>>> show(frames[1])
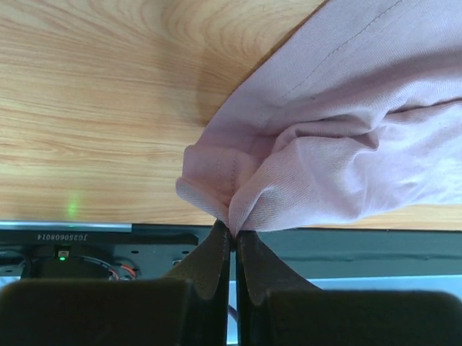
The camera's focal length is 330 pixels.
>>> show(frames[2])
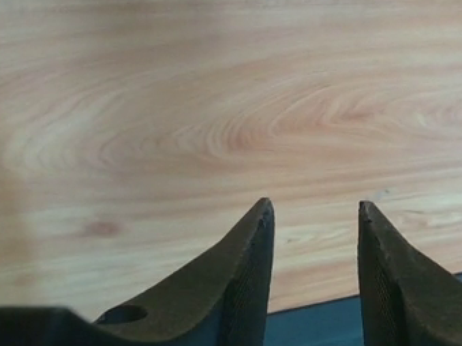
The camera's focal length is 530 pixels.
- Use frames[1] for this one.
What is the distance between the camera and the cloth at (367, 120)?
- 15.0 cm.
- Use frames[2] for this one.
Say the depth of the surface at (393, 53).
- 21.2 cm.
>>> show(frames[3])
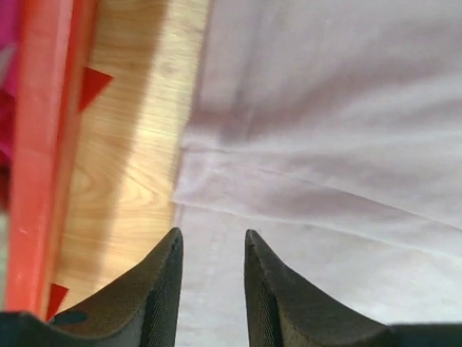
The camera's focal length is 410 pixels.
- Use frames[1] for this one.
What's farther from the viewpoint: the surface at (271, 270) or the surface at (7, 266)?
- The surface at (7, 266).
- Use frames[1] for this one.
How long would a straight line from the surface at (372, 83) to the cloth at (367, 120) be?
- 1.6 cm.
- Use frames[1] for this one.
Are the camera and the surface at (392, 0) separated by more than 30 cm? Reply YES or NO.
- NO.
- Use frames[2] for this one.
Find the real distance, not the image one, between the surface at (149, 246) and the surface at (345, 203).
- 10.4 cm.
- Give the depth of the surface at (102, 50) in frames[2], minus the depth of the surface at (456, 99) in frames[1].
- 3.6 cm.
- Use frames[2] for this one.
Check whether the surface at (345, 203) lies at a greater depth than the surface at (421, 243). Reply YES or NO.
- NO.
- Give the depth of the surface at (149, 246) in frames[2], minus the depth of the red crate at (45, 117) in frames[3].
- 16.3 cm.
